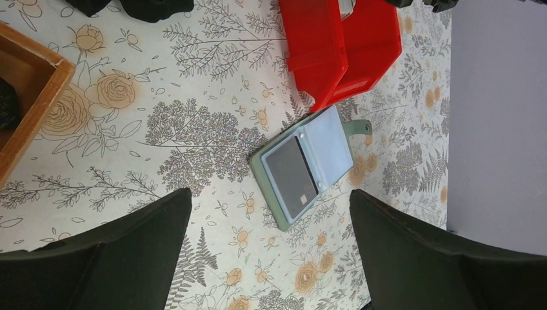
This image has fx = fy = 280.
Seen from the wrist camera, the rectangular red plastic bin seen at (344, 51) is offset from the fingertips by 6.7 cm to the right.
In camera coordinates, the rectangular red plastic bin seen at (344, 51) has a depth of 25.9 cm.
